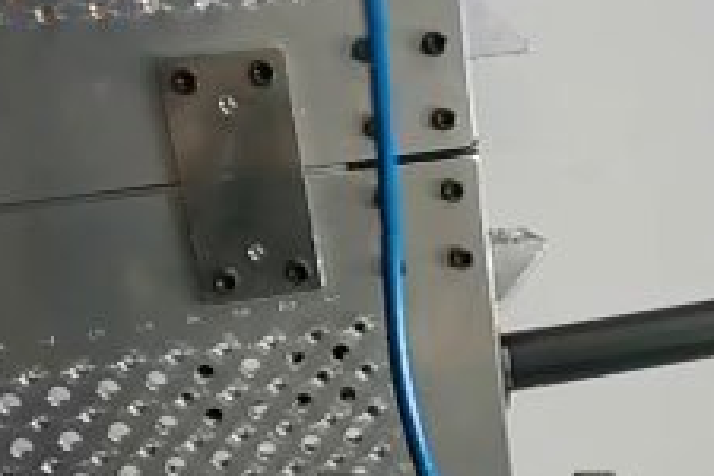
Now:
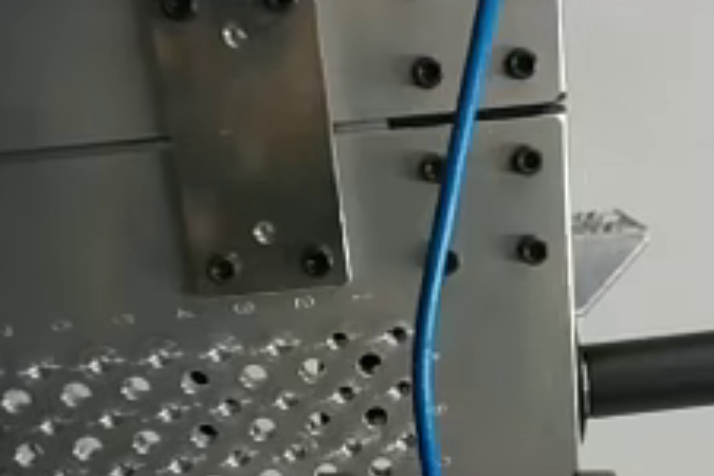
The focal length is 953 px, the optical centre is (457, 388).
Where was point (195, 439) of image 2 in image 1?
[205, 420]
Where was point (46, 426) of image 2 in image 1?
[83, 416]
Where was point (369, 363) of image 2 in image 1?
[340, 352]
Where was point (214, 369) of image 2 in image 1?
[218, 363]
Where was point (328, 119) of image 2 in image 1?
[301, 164]
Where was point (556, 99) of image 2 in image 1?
[471, 145]
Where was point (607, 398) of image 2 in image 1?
[527, 373]
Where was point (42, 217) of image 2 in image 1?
[79, 249]
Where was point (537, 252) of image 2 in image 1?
[465, 259]
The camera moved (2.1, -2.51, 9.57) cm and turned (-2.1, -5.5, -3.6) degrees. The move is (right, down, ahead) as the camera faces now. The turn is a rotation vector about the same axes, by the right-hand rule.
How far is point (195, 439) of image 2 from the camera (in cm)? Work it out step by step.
Same point in image 1: (205, 420)
Lens distortion: small
With the camera's turn undone = (205, 420) rotated by (2.1, 5.5, 3.6) degrees = (300, 372)
Disparity in x = 300 - 195 = 105 px
Pixels from centre = 300 - 457 = -157 px
Depth = (focal length · move right - pixels from centre · move ahead) / disparity = (953 · 2.1 - (-157) · 9.57) / 105 = (2001.3 - (-1502.49)) / 105 = 3503.79 / 105 = 33.4 cm
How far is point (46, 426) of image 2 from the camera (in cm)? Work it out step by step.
Same point in image 1: (83, 416)
Lens distortion: small
With the camera's turn undone = (83, 416) rotated by (2.1, 5.5, 3.6) degrees = (185, 361)
Disparity in x = 185 - 46 = 139 px
Pixels from centre = 185 - 457 = -272 px
Depth = (focal length · move right - pixels from centre · move ahead) / disparity = (953 · 2.1 - (-272) · 9.57) / 139 = (2001.3 - (-2603.04)) / 139 = 4604.34 / 139 = 33.1 cm
